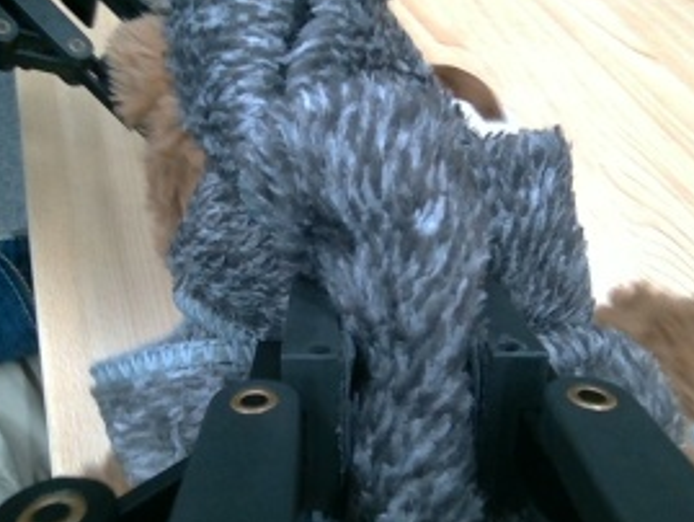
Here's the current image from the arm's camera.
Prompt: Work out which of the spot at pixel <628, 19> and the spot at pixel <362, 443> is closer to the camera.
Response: The nearer one is the spot at pixel <362, 443>.

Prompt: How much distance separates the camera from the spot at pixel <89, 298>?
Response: Its depth is about 25.4 centimetres.

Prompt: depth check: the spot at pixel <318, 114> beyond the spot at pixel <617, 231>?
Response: no

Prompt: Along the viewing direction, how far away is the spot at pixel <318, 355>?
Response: It's 7.6 centimetres away.

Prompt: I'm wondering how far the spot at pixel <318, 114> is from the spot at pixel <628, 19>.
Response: Best guess: 33.4 centimetres.

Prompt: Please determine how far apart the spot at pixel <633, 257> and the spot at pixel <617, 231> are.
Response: roughly 1.5 centimetres

